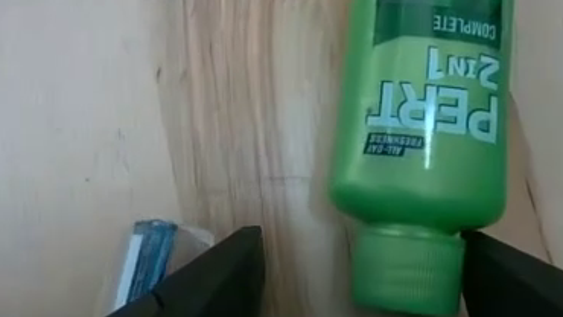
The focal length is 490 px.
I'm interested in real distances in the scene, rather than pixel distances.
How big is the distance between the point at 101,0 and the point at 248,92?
40 mm

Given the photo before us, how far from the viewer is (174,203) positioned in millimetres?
112

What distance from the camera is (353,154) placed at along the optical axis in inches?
3.82

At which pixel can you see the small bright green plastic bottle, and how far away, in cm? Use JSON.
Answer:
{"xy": [429, 84], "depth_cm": 9.6}

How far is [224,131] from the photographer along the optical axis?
0.381ft

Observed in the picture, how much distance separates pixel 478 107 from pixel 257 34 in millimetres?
55

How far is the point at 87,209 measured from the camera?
0.362 ft

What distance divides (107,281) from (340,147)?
5.8 centimetres

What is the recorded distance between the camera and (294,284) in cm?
11.2

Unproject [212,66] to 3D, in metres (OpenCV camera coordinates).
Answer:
(-0.016, -0.022, 0.119)

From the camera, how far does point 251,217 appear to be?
0.114 metres

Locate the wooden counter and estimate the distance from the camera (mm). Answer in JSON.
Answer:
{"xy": [9, 113], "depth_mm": 112}

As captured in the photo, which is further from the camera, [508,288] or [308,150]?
[308,150]

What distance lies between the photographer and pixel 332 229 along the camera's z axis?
4.60 inches

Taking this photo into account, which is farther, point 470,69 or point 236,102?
point 236,102

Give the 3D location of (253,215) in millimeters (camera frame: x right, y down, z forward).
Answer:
(-6, 13, 114)

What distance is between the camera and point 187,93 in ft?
0.384

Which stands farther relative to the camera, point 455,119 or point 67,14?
point 67,14

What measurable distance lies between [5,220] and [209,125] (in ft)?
0.156
